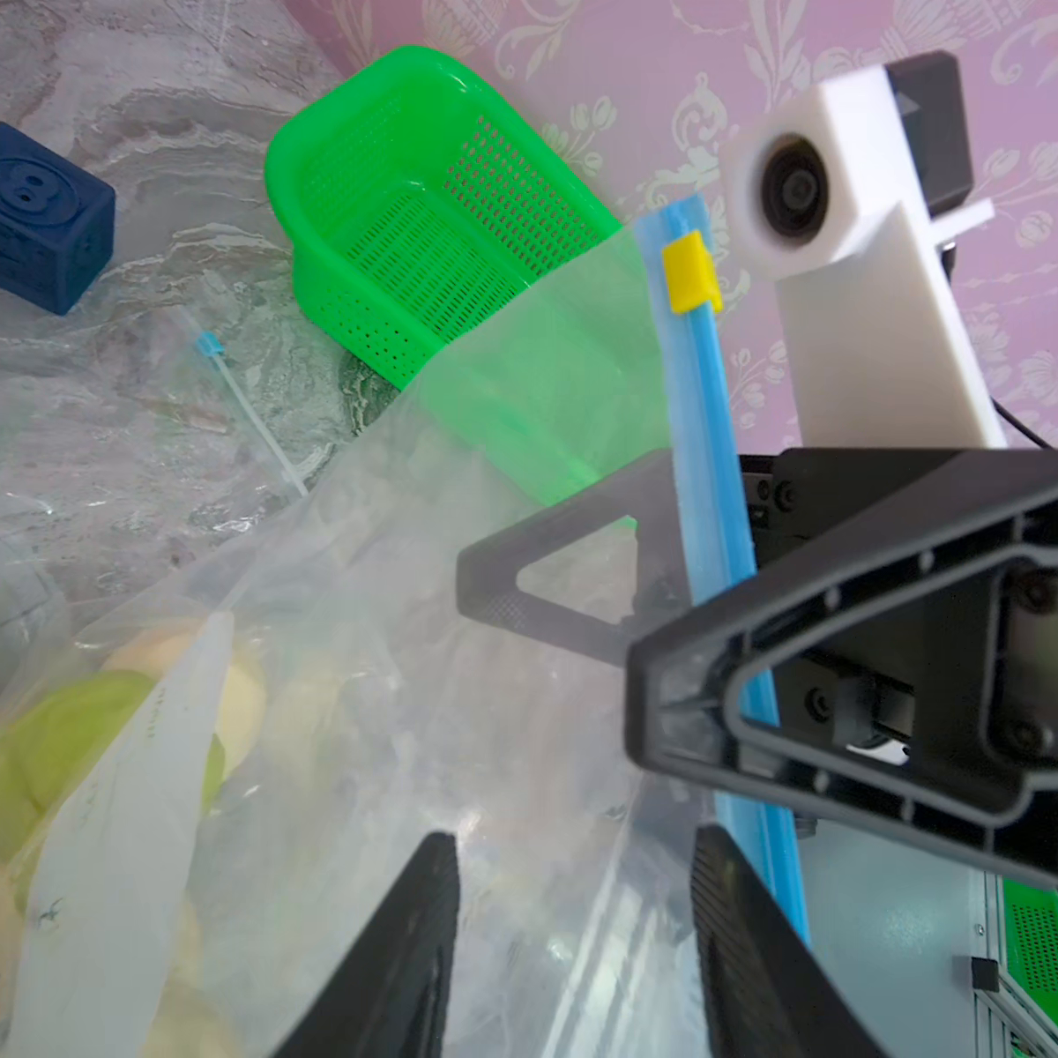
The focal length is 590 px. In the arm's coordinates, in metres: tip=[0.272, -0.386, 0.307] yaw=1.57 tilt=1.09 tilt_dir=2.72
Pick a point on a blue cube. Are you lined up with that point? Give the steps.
Blue cube: at (23, 211)
Where the gripper would land if lowered vertically: (226, 852)
Offset right in the picture ≈ -0.165 m
Offset up in the picture ≈ 0.269 m
Picture right, in the arm's axes = (cos(yaw), sin(yaw)) = (cos(1.57), sin(1.57)) = (0.001, 1.000)
Picture up, in the arm's axes = (-sin(yaw), cos(yaw)) = (-1.000, 0.001)
Move = offset right × picture right + offset up × picture up = -0.165 × (0.001, 1.000) + 0.269 × (-1.000, 0.001) = (-0.269, -0.165) m
Goal = tip + move = (0.272, -0.386) + (-0.269, -0.165) = (0.003, -0.551) m
Length of the move = √((-0.269)² + (-0.165)²) = 0.316 m
Lined up (within 0.02 m)? 0.316 ≥ 0.02, so no
